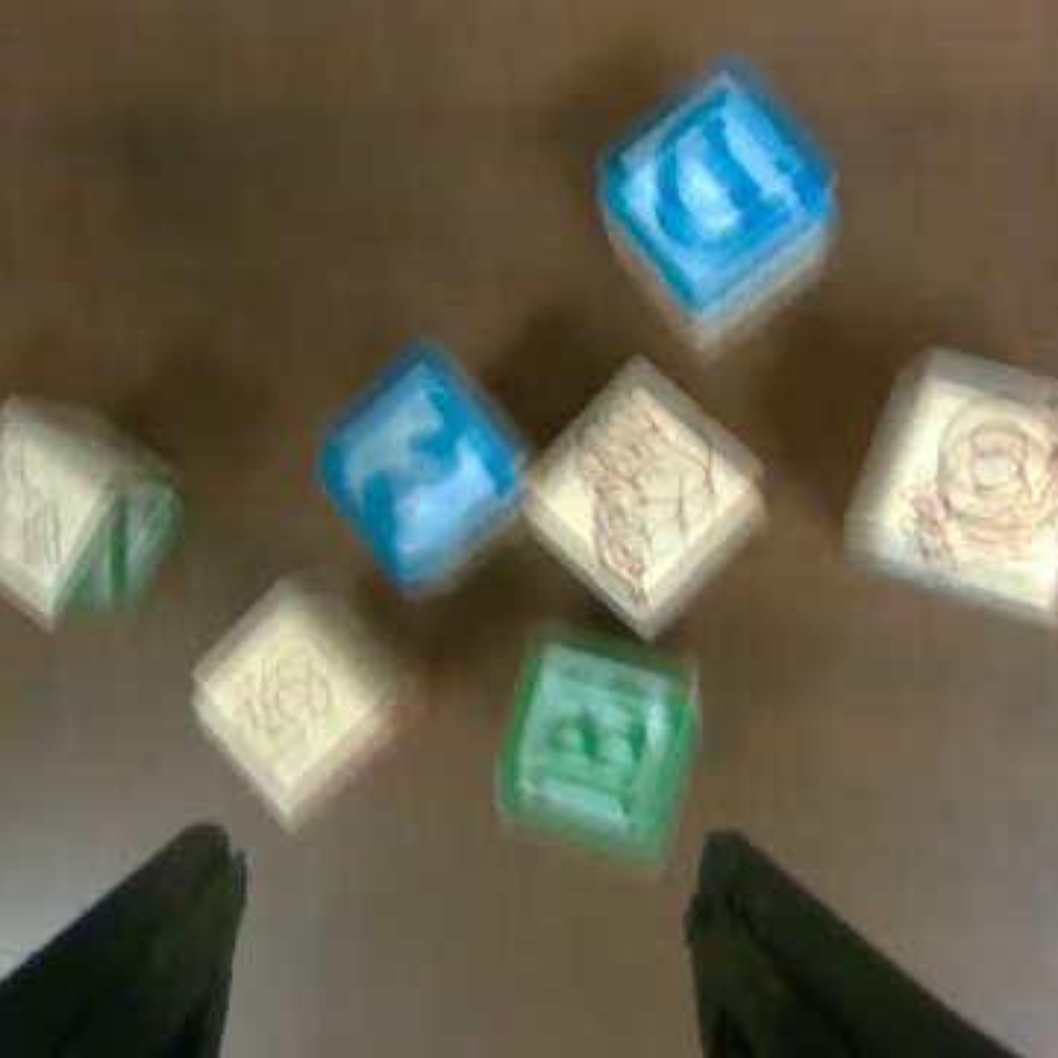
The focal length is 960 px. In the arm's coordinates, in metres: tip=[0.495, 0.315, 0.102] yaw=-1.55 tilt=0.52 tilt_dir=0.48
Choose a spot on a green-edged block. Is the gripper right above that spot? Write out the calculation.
Green-edged block: at (601, 739)
Going straight down, the gripper lands at: (566, 739)
Gap right in the picture ≈ 0.006 m
Gap up in the picture ≈ 0.000 m
Picture right, in the arm's axes = (cos(yaw), sin(yaw)) = (cos(-1.55), sin(-1.55)) = (0.021, -1.000)
Picture up, in the arm's axes = (-sin(yaw), cos(yaw)) = (1.000, 0.021)
Move = gap right * picture right + gap up * picture up = 0.006 * (0.021, -1.000) + 0.000 * (1.000, 0.021) = (0.000, -0.006) m
New position = tip + move = (0.495, 0.315) + (0.000, -0.006) = (0.495, 0.309) m
Length of the move = sqrt(0.000^2 + (-0.006)^2) = 0.006 m
Lined up (within 0.02 m)? 0.006 < 0.02, so yes
